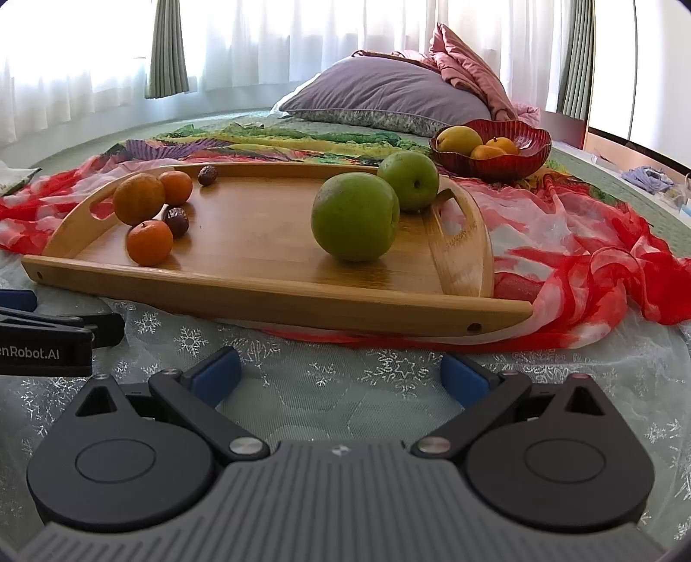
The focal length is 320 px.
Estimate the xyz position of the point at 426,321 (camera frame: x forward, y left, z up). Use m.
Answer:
(0.155, -0.042, -0.023)

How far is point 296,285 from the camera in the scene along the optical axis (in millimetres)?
158

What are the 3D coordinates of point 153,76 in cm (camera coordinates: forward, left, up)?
(124.9, 99.5, 104.9)

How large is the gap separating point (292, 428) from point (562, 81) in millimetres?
1933

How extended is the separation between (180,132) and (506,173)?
2.877 feet

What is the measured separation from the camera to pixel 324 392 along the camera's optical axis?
0.137m

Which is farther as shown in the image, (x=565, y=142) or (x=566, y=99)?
(x=565, y=142)

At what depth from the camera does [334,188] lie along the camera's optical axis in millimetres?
192

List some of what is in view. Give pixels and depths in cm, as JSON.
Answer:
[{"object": "red bowl", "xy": [497, 162], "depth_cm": 41.6}]

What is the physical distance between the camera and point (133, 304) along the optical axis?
0.545 ft

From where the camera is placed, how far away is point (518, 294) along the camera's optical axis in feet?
0.568

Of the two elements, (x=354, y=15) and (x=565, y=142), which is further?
(x=565, y=142)

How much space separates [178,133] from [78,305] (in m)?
0.819

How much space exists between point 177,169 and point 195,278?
29.9cm

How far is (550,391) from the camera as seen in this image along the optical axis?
0.238ft

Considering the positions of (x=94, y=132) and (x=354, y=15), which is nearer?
(x=94, y=132)

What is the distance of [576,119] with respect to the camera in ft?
3.963

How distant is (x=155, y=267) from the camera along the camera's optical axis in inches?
8.05
